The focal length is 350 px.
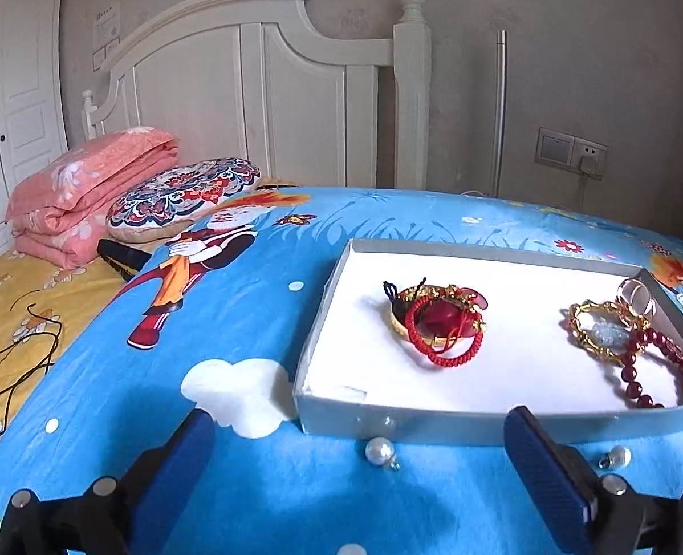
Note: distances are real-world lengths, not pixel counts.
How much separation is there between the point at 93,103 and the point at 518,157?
1.813 meters

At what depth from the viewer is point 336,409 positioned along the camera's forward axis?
6.11 inches

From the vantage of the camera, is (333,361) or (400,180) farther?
(400,180)

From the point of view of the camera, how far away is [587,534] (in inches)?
1.81

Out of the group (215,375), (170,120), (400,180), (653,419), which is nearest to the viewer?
(653,419)

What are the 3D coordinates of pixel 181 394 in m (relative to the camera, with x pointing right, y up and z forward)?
(-0.104, -0.072, 0.200)

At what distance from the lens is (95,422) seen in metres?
0.176

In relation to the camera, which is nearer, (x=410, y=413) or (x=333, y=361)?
(x=410, y=413)

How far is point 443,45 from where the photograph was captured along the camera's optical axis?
684 mm

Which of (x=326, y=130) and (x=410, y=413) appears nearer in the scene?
(x=410, y=413)

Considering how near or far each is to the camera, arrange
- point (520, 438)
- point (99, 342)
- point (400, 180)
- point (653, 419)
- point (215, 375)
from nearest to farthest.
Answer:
point (520, 438) < point (653, 419) < point (215, 375) < point (99, 342) < point (400, 180)

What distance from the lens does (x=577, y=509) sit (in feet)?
0.172

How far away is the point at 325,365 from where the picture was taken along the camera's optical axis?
21.1 cm

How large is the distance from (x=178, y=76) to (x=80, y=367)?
1111mm

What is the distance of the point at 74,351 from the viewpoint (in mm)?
238

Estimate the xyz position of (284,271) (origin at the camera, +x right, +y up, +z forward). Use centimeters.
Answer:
(-5.3, 0.6, 32.4)

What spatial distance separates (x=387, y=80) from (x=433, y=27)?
18.5 centimetres

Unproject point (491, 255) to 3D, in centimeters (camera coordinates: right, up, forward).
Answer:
(12.9, 2.1, 28.6)

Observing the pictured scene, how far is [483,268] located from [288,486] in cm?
22.9

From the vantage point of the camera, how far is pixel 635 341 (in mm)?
179

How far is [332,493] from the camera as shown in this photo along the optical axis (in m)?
0.144

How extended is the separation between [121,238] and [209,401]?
61.5cm

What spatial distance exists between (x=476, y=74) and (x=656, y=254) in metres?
0.568
